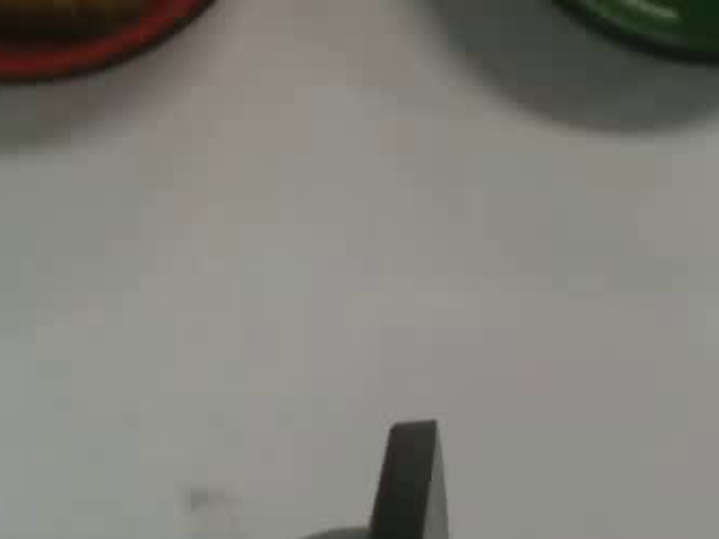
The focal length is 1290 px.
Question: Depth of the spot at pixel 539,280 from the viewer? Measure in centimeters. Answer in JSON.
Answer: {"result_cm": 42.9}

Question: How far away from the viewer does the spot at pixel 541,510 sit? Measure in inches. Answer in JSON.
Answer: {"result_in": 17.0}

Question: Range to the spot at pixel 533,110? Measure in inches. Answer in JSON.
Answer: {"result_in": 16.8}

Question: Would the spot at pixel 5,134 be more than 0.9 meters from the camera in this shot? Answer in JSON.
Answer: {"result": false}

